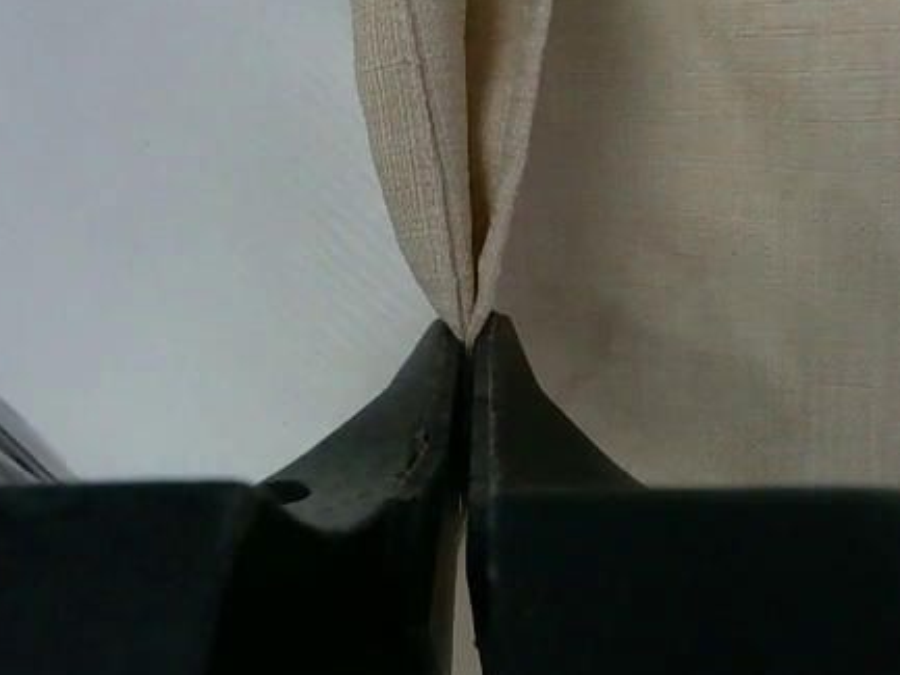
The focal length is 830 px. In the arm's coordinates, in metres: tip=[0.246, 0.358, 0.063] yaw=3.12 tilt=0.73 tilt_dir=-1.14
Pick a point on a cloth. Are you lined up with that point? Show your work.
Cloth: at (838, 231)
Spot straight below the gripper: (527, 290)
Gap right in the picture ~ 0.060 m
Gap up in the picture ~ 0.018 m
Picture right, in the arm's axes = (cos(yaw), sin(yaw)) = (cos(3.12), sin(3.12)) = (-1.000, 0.022)
Picture up, in the arm's axes = (-sin(yaw), cos(yaw)) = (-0.022, -1.000)
Move = gap right * picture right + gap up * picture up = 0.060 * (-1.000, 0.022) + 0.018 * (-0.022, -1.000) = (-0.060, -0.017) m
Goal = tip + move = (0.246, 0.358) + (-0.060, -0.017) = (0.186, 0.341) m
Length of the move = sqrt((-0.060)**2 + (-0.017)**2) = 0.062 m
Lined up (within 0.02 m)? 0.062 >= 0.02, so no
